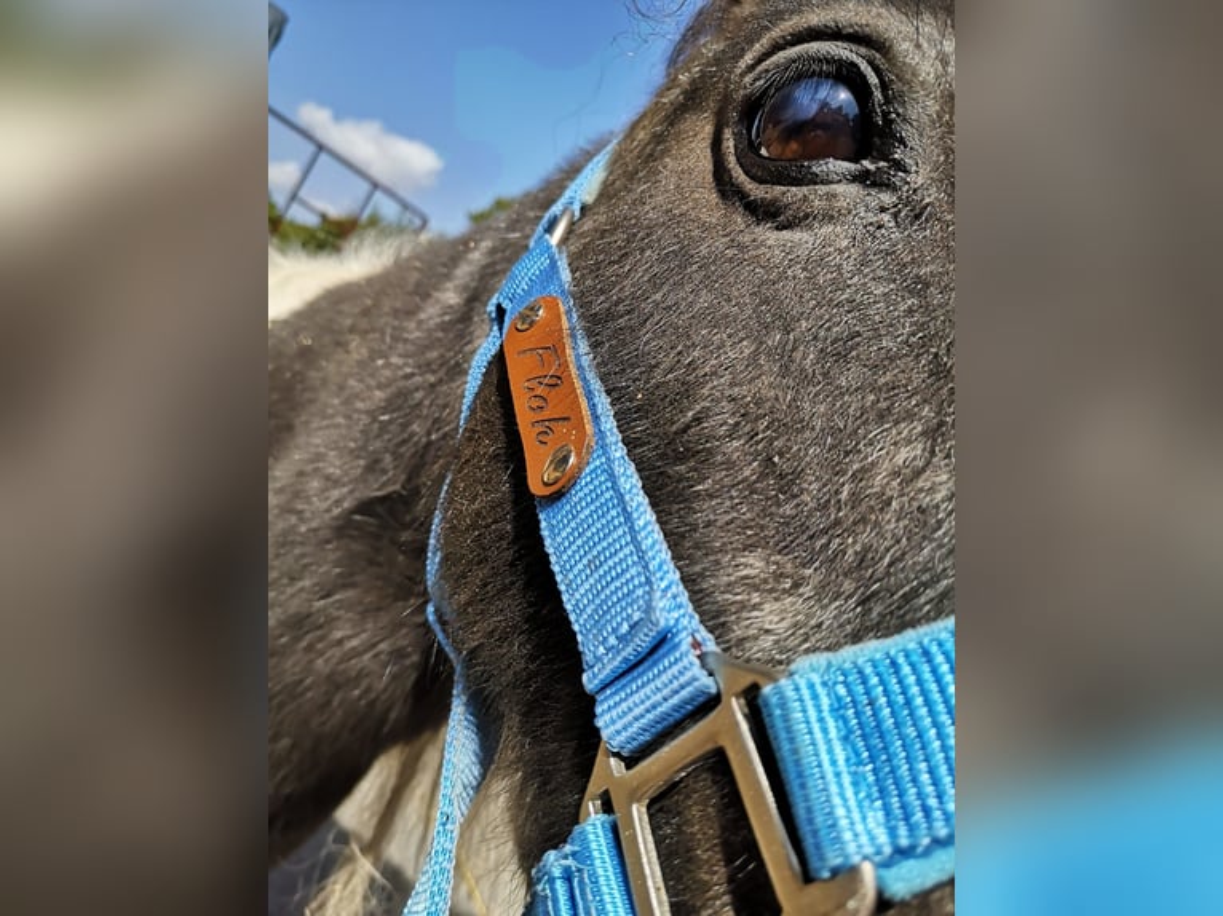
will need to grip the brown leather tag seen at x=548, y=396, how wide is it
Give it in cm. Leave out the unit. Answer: 2.1
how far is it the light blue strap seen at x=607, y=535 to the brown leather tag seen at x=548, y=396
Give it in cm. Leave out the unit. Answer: 5.5
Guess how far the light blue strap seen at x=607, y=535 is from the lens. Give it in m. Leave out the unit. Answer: 0.333
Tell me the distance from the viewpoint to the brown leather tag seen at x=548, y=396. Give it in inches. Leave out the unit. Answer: 14.3
